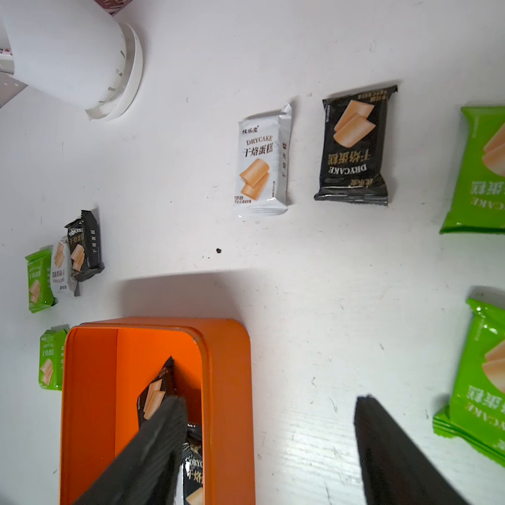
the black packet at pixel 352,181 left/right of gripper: right
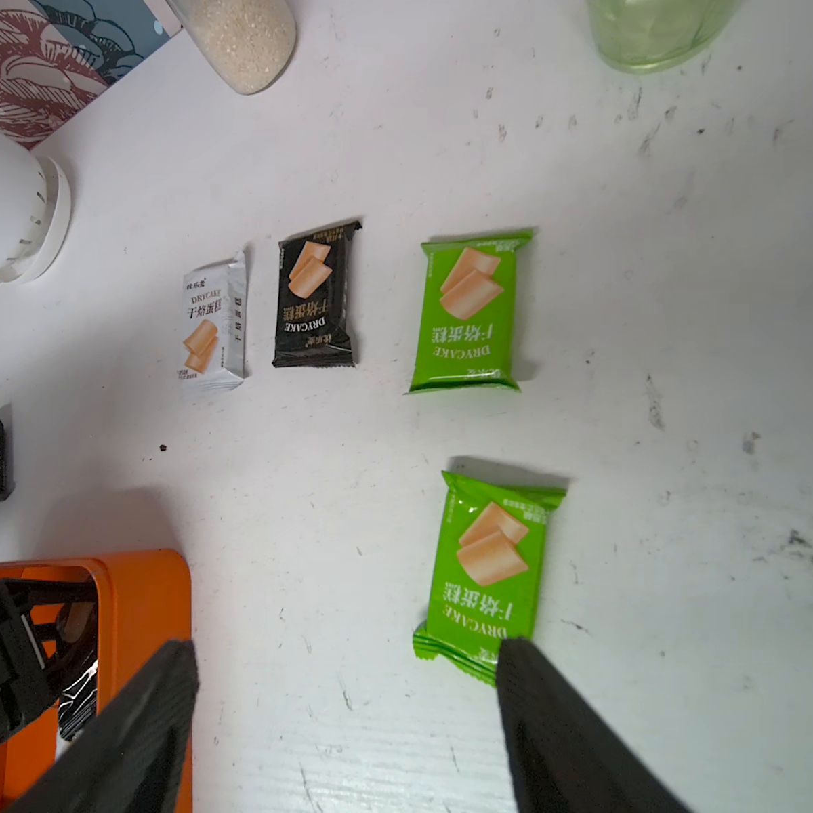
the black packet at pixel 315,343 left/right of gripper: left
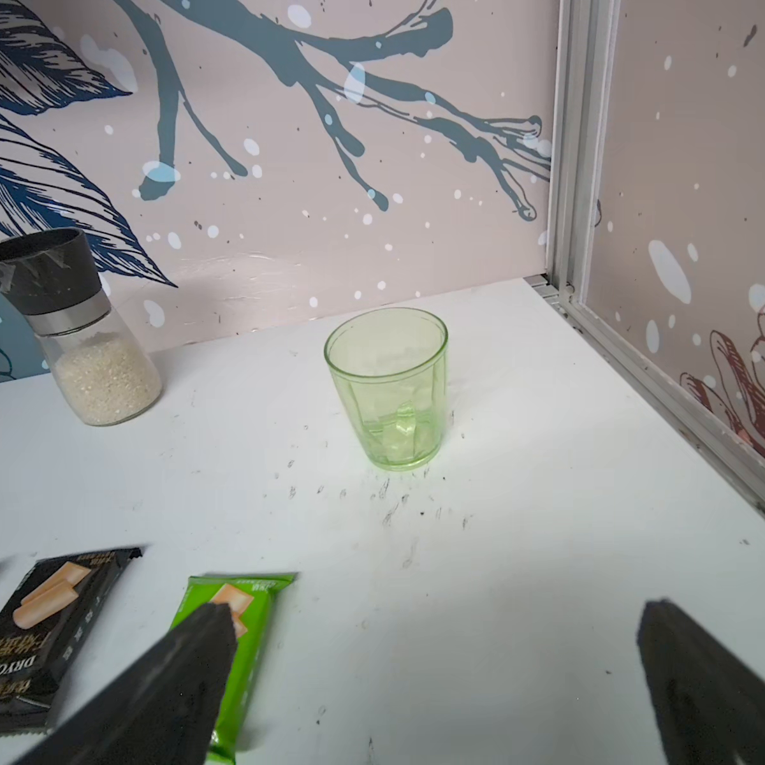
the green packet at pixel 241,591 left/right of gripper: left
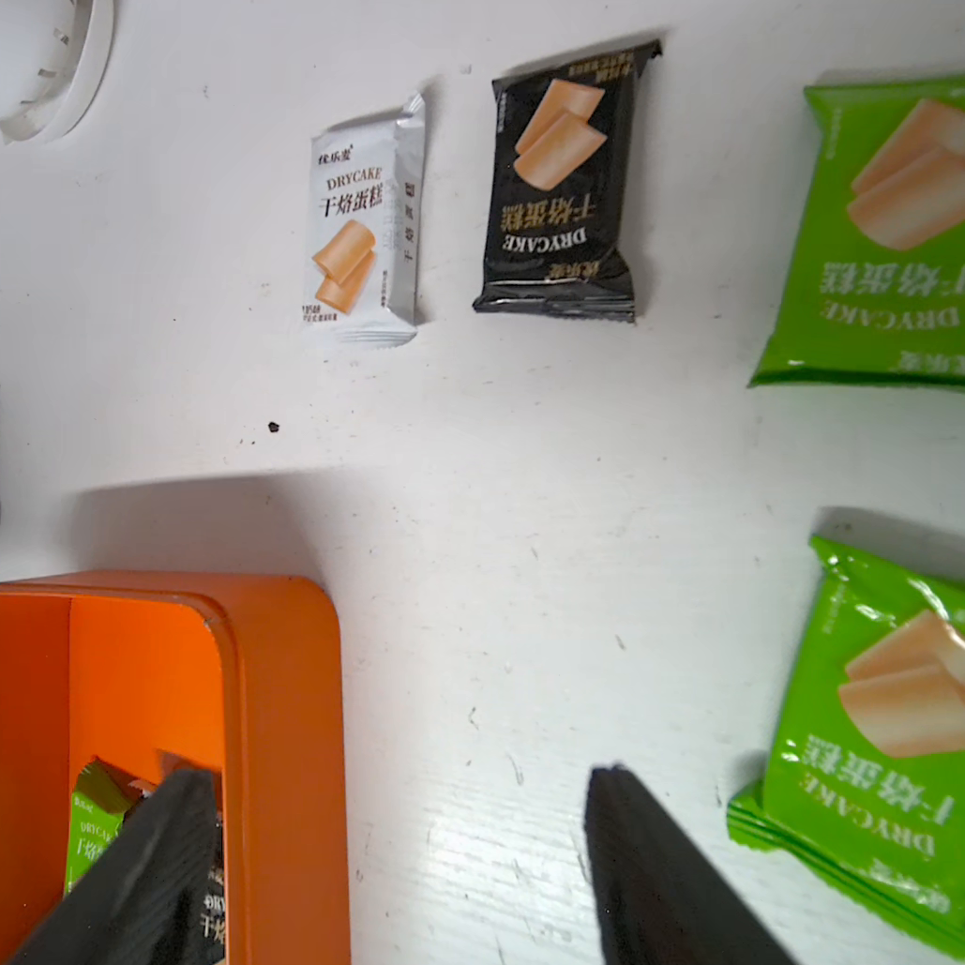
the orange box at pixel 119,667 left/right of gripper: left
